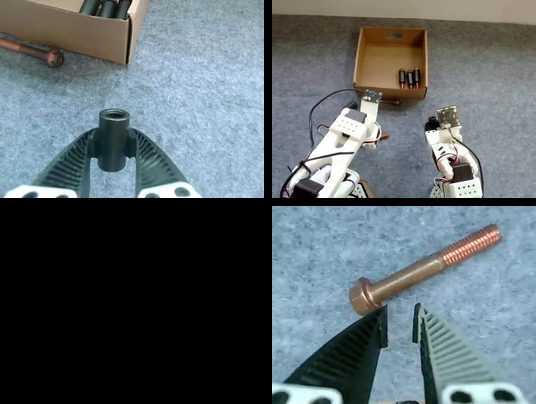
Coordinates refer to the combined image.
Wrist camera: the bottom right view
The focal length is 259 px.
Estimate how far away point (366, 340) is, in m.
0.10
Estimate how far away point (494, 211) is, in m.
0.11
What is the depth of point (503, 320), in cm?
13.7
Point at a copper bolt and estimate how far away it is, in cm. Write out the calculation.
Location: (423, 269)
Edge pixels: (350, 303), (495, 224)
Size in the image = √((495 − 350)² + (303 − 224)²) = 165 px
Real size ≈ 7.7 cm
Depth = focal length × real size ÷ size in the image = 259 × 7.7 ÷ 165 = 12.1 cm
